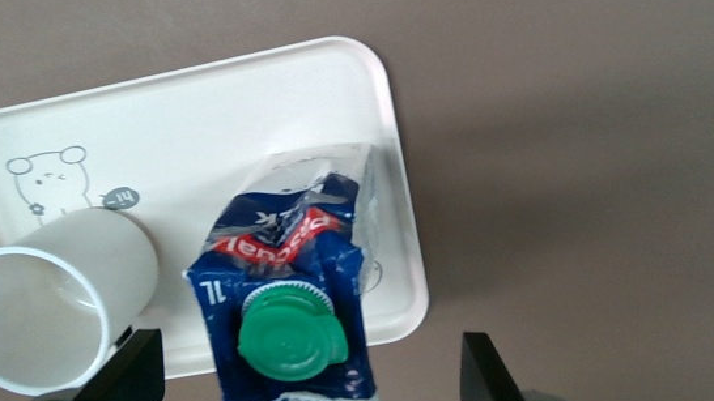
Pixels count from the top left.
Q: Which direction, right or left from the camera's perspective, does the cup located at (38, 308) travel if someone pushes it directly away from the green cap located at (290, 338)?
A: Left
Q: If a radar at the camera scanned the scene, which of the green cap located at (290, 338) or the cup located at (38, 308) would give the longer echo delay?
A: The cup
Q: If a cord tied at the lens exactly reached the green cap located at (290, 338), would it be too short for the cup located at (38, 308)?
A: Yes
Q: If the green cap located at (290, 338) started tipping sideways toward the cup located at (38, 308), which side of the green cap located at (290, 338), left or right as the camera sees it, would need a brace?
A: Left
